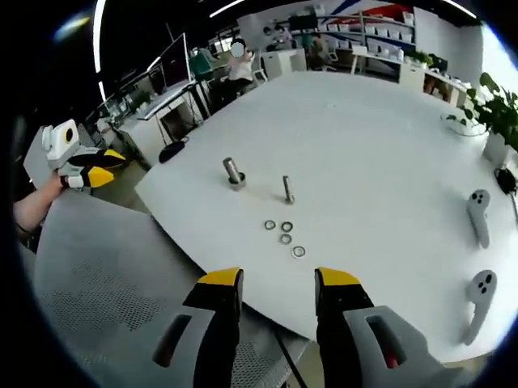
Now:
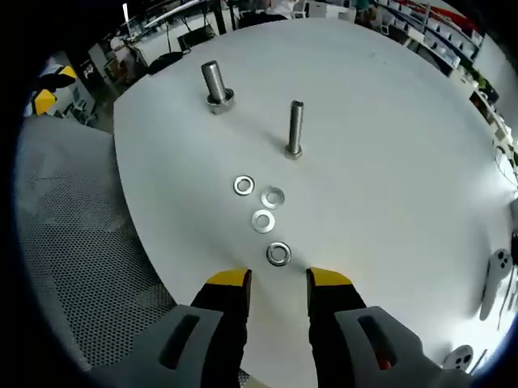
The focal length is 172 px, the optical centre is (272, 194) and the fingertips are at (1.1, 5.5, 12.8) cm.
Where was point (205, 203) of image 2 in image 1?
[250, 242]
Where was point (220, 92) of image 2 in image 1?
[237, 176]
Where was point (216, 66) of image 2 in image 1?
[232, 161]
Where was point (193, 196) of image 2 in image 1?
[242, 241]
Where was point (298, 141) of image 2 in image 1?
[291, 194]
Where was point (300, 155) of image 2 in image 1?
[294, 201]
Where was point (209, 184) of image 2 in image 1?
[249, 232]
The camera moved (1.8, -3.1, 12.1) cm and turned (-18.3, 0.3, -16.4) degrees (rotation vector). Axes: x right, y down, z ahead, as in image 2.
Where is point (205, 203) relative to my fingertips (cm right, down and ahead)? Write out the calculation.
Match in image 1: (250, 242)
Lens distortion: too large to triangulate
Depth by eye ≈ 14.6 cm
Right of the camera ≈ -6.0 cm
Down from the camera ≈ 0.8 cm
From the fingertips = (right, down, depth) - fingertips = (-6.0, 0.8, 14.6) - (1.1, 5.5, 12.8) = (-7.1, -4.7, 1.8) cm
Is that point where the fingertips would close? no
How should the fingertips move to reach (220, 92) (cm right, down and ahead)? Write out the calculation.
Match in image 1: (237, 176)
Lens distortion: too large to triangulate
Depth by eye ≈ 16.7 cm
Right of the camera ≈ -6.0 cm
Down from the camera ≈ -11.8 cm
From the fingertips = (right, down, depth) - fingertips = (-6.0, -11.8, 16.7) - (1.1, 5.5, 12.8) = (-7.1, -17.3, 3.9) cm
Is that point where the fingertips would close? no
